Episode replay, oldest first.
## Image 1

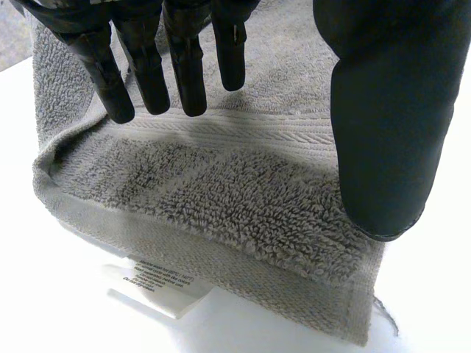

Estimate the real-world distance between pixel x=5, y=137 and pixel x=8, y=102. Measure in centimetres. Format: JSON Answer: {"estimate_cm": 15.2}
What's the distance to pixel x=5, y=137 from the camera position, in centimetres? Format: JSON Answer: {"estimate_cm": 27.4}
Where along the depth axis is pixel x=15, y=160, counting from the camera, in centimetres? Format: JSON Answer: {"estimate_cm": 24.3}
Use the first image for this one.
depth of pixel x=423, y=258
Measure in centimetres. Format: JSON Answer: {"estimate_cm": 12.9}
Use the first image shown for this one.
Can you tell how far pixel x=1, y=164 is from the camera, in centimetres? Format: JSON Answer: {"estimate_cm": 24.2}
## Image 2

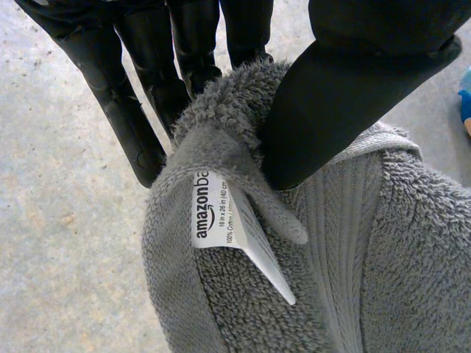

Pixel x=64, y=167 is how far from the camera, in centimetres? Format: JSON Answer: {"estimate_cm": 64.5}
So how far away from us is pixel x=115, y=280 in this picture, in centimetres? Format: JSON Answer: {"estimate_cm": 64.4}
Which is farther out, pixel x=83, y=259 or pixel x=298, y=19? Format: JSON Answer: {"estimate": "pixel x=298, y=19"}
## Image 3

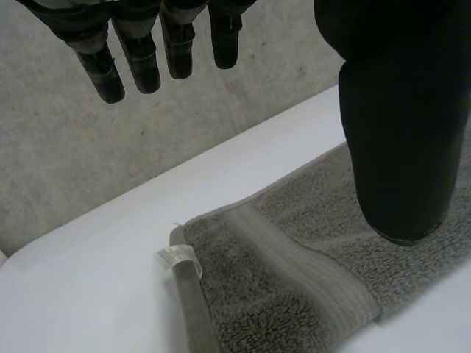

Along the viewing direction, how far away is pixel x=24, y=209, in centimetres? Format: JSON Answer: {"estimate_cm": 58.3}
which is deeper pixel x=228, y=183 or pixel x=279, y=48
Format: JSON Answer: {"estimate": "pixel x=279, y=48"}
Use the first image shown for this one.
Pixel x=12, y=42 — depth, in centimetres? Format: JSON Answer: {"estimate_cm": 59.8}
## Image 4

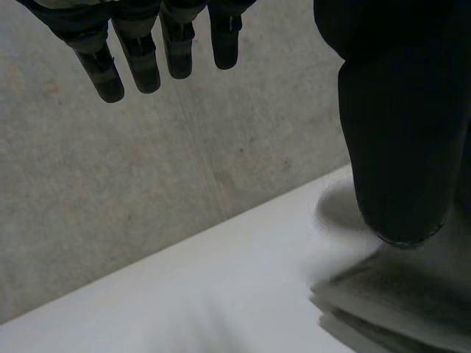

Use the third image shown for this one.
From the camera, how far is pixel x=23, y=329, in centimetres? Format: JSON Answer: {"estimate_cm": 32.5}
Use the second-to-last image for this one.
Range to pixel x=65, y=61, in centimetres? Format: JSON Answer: {"estimate_cm": 54.8}
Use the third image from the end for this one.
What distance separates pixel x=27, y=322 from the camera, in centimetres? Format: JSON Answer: {"estimate_cm": 57.4}
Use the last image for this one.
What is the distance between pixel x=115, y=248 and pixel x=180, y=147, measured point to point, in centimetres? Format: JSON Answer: {"estimate_cm": 27.0}
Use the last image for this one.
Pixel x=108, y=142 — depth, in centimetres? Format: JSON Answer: {"estimate_cm": 62.1}
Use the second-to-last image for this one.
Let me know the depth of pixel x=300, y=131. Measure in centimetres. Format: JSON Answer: {"estimate_cm": 54.9}
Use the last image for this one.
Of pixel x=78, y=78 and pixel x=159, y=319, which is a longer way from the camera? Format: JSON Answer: {"estimate": "pixel x=78, y=78"}
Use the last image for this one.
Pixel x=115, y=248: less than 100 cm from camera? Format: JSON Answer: {"estimate": true}
